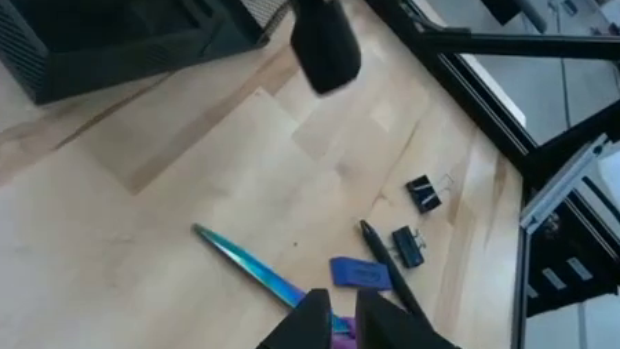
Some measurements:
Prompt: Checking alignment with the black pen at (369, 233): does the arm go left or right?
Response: Right

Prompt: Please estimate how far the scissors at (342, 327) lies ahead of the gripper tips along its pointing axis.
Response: Approx. 6.1 inches

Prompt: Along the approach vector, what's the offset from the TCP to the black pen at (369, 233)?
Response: Approx. 9.0 inches

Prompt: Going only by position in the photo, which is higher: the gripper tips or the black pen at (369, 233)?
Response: The black pen at (369, 233)

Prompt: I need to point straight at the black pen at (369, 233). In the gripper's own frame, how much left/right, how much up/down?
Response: Right 1.6 inches, down 2.6 inches

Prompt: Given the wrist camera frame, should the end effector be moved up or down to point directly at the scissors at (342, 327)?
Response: Down

